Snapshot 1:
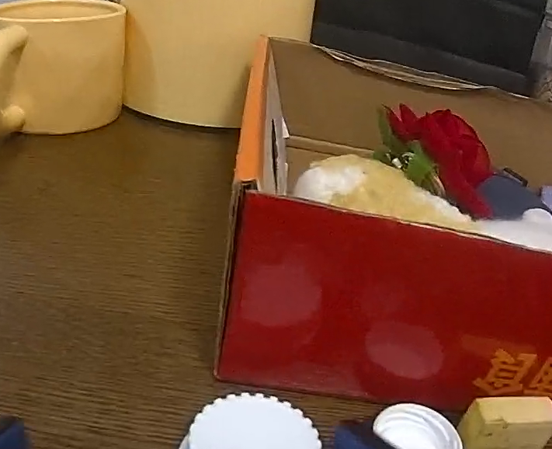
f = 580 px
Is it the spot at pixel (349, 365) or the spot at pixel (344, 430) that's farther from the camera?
That's the spot at pixel (349, 365).

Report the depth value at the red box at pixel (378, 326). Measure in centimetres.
It's 16.9 centimeters away.

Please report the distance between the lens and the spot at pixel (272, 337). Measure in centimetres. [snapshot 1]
Its depth is about 17.3 centimeters.

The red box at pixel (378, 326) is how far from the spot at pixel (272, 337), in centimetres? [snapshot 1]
Roughly 3.2 centimeters in a straight line.

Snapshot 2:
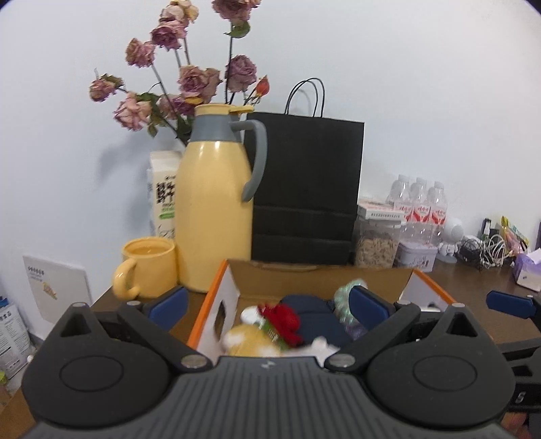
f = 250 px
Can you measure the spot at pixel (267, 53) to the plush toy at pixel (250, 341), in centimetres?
Roughly 63.5 centimeters in a straight line.

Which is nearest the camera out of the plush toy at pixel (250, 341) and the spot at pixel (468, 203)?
The plush toy at pixel (250, 341) sits closer.

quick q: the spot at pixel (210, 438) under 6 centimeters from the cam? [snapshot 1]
no

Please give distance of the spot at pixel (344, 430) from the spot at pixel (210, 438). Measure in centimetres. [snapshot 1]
Around 3.7 centimeters, point to point.

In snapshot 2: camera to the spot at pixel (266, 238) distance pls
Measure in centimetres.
About 54.4 centimeters from the camera.

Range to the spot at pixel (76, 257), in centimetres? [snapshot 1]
Close to 23.5 centimeters.

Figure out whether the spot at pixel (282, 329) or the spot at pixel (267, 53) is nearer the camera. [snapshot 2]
The closer one is the spot at pixel (282, 329).

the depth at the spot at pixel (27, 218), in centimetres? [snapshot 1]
About 25.7 centimeters.

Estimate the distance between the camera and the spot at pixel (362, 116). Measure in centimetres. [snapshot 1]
I'd say 37.0 centimeters.

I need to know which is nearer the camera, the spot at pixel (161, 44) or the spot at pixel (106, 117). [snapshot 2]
Going with the spot at pixel (161, 44).

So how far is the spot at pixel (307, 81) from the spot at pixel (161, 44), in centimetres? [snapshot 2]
They're about 36.4 centimeters apart.

